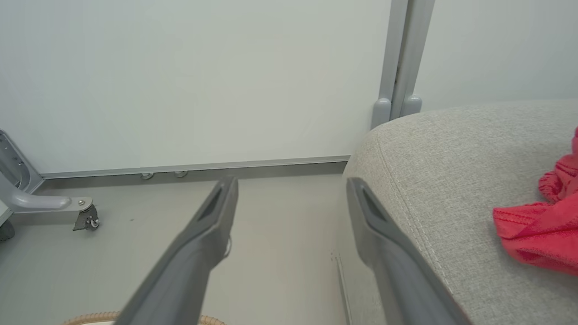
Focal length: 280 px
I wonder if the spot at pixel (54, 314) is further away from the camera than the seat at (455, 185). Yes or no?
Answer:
Yes
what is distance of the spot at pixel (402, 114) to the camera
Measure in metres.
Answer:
Around 0.692 m
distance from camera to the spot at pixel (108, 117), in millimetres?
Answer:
Around 705 mm
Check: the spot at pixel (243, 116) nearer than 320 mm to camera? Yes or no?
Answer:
No
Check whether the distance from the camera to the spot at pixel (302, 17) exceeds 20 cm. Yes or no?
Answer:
Yes
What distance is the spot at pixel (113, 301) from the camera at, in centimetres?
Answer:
Around 56.5 cm
